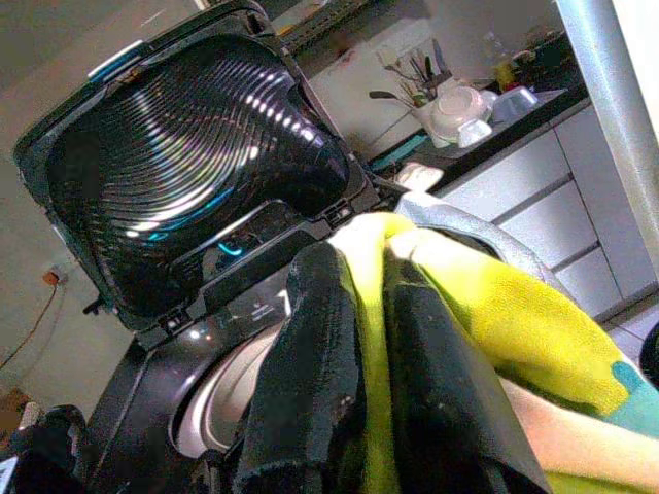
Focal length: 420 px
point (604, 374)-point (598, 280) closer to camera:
point (604, 374)
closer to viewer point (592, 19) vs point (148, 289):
point (592, 19)
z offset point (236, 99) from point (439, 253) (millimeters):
545
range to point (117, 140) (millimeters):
638
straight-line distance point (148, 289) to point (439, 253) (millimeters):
717
